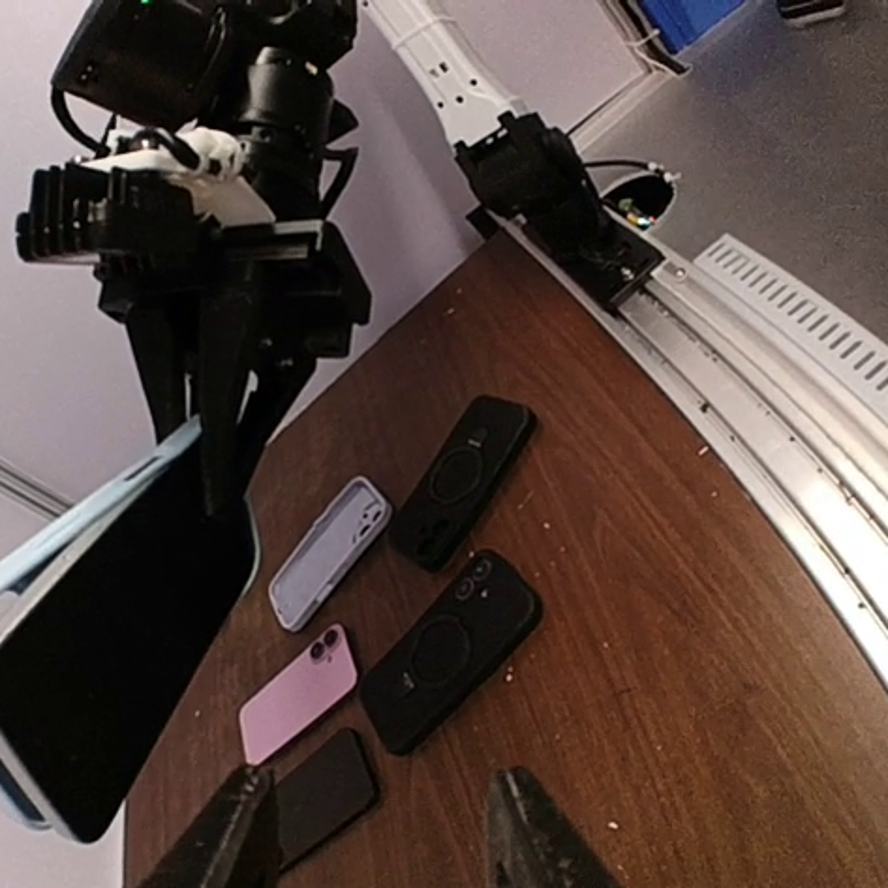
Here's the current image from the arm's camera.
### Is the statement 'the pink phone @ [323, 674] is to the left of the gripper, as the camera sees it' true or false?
True.

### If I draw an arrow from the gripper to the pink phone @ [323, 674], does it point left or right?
Left.

